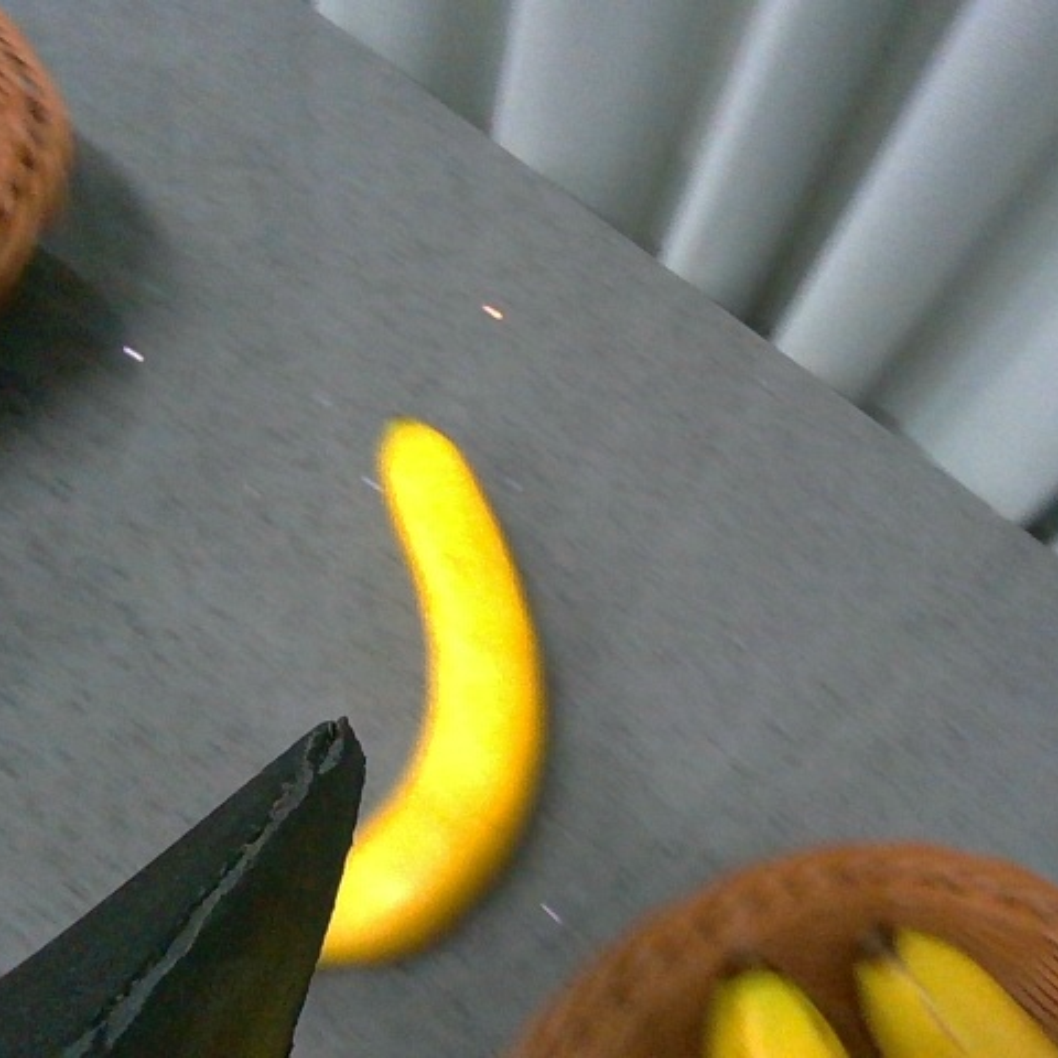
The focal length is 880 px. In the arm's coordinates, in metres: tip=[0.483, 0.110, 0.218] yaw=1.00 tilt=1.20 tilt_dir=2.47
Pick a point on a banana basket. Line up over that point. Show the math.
Banana basket: at (794, 904)
Where the gripper would land: (460, 1018)
Gap right in the image ≈ 0.074 m
Gap up in the image ≈ 0.020 m
Image right, in the arm's axes = (cos(yaw), sin(yaw)) = (cos(1.00), sin(1.00)) = (0.540, 0.841)
Image up, in the arm's axes = (-sin(yaw), cos(yaw)) = (-0.841, 0.540)
Move = gap right × image right + gap up × image up = 0.074 × (0.540, 0.841) + 0.020 × (-0.841, 0.540) = (0.023, 0.073) m
Target = tip + move = (0.483, 0.110) + (0.023, 0.073) = (0.506, 0.183) m
Length of the move = √(0.023² + 0.073²) = 0.077 m
Lined up already (within 0.02 m)? 0.077 ≥ 0.02, so no
